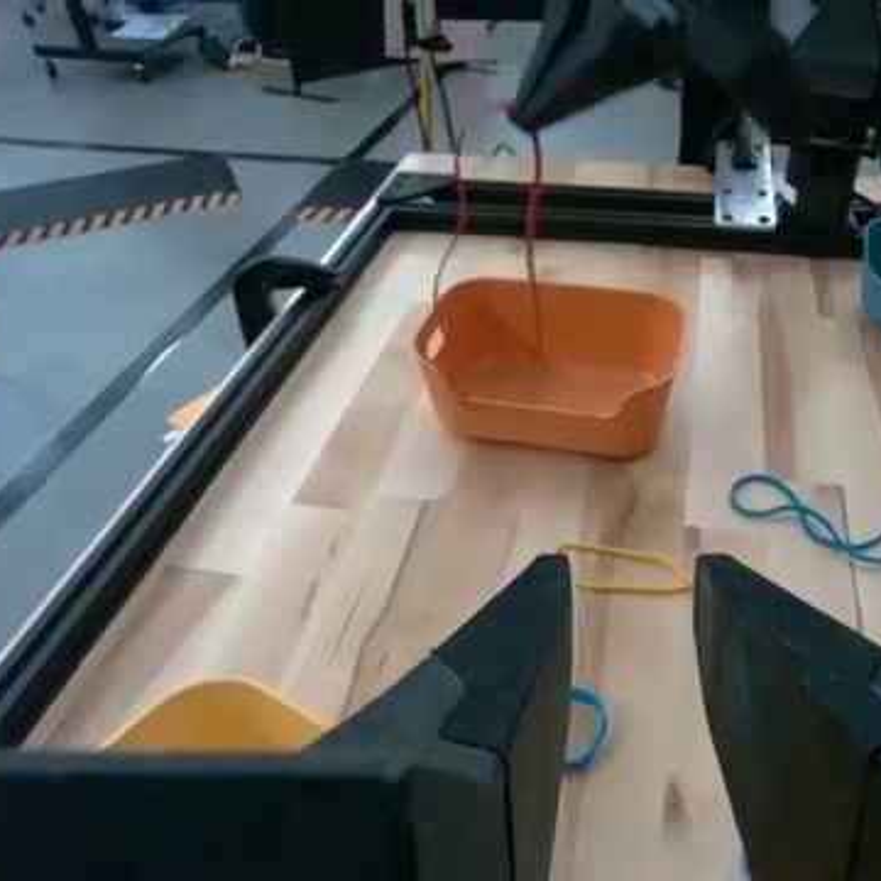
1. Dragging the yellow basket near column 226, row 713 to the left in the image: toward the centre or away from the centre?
away from the centre
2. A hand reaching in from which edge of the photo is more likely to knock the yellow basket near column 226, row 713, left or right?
left
